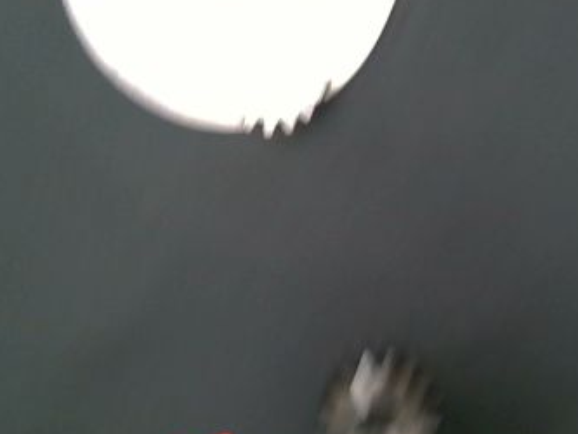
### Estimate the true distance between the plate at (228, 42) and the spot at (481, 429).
198mm.

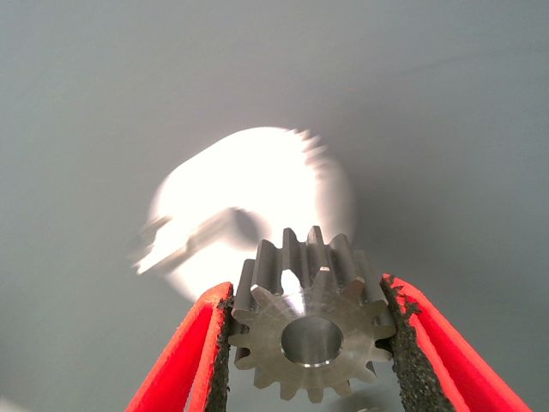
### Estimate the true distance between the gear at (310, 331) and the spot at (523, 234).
241mm.

